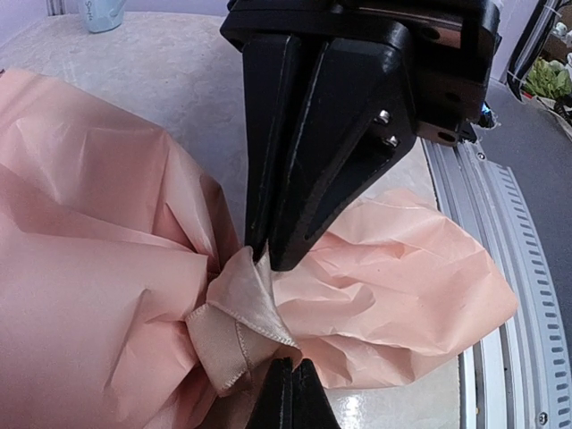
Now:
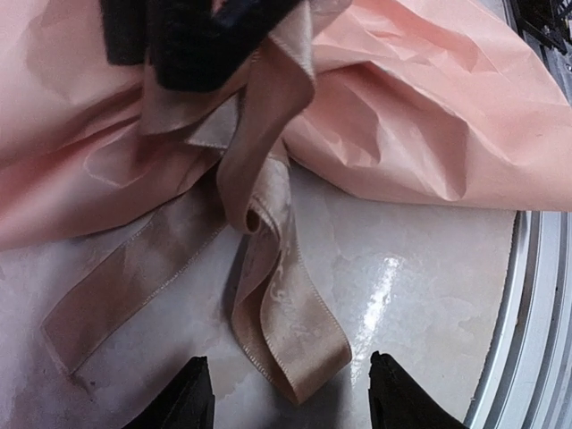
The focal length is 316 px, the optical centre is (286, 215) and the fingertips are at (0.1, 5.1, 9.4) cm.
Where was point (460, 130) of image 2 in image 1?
[404, 351]
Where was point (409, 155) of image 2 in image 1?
[371, 369]
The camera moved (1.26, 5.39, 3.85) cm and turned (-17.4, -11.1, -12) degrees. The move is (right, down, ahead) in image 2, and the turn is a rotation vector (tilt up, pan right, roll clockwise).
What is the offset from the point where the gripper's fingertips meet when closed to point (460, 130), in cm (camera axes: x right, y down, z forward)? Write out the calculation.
Same point in image 1: (404, 351)
Lens distortion: too large to triangulate
Depth ≈ 7.6 cm
Right of the camera ≈ 4.8 cm
Down from the camera ≈ -2.3 cm
From the fingertips = (right, down, depth) - fingertips = (4.8, -2.3, 7.6) - (0.1, 5.1, 9.4) = (4.7, -7.4, -1.8) cm
Is that point where the fingertips would close? no
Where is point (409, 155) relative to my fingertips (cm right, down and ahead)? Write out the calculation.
Same point in image 1: (371, 369)
Lens distortion: too large to triangulate
Depth ≈ 8.8 cm
Right of the camera ≈ 3.6 cm
Down from the camera ≈ -1.8 cm
From the fingertips = (right, down, depth) - fingertips = (3.6, -1.8, 8.8) - (0.1, 5.1, 9.4) = (3.5, -6.9, -0.6) cm
Is that point where the fingertips would close? no
